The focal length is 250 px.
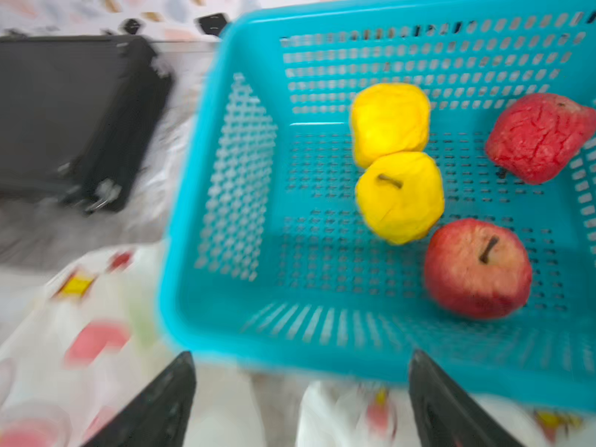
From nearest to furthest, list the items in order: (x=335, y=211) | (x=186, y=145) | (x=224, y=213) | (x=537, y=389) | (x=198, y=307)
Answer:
(x=537, y=389) < (x=198, y=307) < (x=224, y=213) < (x=335, y=211) < (x=186, y=145)

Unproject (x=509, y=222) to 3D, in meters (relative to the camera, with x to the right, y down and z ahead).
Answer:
(0.196, -0.001, 0.228)

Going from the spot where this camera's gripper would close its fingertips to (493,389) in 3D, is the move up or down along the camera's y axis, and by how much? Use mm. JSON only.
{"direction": "down", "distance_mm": 25}

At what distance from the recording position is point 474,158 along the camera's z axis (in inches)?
10.00

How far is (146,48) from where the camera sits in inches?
12.32

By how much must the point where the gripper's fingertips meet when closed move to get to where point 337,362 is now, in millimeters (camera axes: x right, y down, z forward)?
(19, 20, 41)

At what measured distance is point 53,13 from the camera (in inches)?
16.03

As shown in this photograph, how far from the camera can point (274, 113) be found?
0.918ft

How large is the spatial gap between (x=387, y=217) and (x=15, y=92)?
47.3 cm

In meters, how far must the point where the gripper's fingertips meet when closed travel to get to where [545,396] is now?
0.119

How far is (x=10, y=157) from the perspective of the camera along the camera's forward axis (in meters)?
0.292

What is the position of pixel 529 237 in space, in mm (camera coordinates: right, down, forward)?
(209, 12, 221)

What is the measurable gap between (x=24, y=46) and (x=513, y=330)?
64.0 cm

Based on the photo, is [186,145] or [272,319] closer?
[272,319]

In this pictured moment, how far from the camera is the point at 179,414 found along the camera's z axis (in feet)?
0.276

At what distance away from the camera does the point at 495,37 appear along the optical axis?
202 millimetres

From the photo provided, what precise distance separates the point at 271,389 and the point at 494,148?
0.940ft

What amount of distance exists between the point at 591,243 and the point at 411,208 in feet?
0.526

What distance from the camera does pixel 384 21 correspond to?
20.5 cm

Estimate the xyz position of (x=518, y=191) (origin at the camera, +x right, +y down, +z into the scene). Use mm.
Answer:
(211, -28, 235)

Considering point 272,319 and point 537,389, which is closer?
point 537,389

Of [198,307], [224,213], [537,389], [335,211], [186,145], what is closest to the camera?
[537,389]

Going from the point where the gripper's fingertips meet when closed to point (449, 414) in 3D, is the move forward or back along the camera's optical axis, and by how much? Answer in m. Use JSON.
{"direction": "back", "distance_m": 0.026}

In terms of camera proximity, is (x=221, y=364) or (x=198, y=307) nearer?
(x=198, y=307)

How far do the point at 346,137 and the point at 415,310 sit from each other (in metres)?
0.184

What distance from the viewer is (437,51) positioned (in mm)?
218

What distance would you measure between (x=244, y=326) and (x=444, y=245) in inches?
6.23
